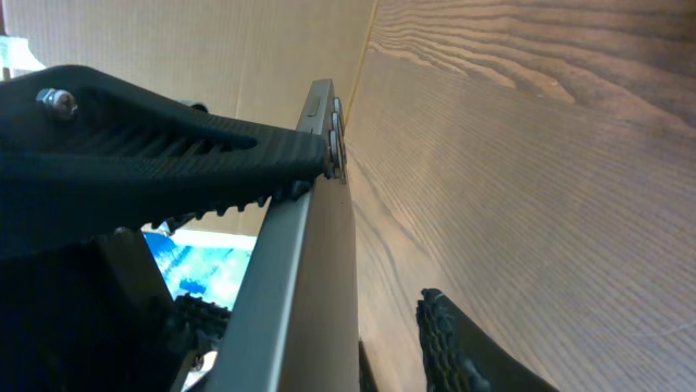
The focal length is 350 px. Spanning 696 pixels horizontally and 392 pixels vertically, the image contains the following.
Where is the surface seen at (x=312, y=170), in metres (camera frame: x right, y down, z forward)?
(-0.007, -0.005, 0.073)

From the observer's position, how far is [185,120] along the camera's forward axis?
3.18 inches

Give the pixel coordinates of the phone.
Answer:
(315,284)

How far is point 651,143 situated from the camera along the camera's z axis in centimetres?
18.2

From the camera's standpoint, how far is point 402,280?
413 millimetres

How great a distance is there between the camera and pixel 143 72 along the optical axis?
0.620 m

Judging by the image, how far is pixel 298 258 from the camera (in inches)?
2.58

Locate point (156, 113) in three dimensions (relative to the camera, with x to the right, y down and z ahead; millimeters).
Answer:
(-44, -19, 81)

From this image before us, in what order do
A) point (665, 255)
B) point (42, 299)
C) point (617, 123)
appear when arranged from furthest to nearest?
point (617, 123)
point (665, 255)
point (42, 299)

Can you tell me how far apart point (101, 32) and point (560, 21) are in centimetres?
66.7

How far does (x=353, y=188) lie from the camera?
0.626 m

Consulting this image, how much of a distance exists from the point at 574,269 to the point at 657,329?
4.9cm

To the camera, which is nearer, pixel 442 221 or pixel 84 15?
pixel 442 221

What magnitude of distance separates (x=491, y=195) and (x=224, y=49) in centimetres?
54.4

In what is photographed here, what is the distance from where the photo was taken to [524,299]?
0.245m

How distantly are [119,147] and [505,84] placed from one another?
0.968ft

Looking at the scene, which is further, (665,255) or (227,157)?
(665,255)

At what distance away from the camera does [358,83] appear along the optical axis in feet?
2.277
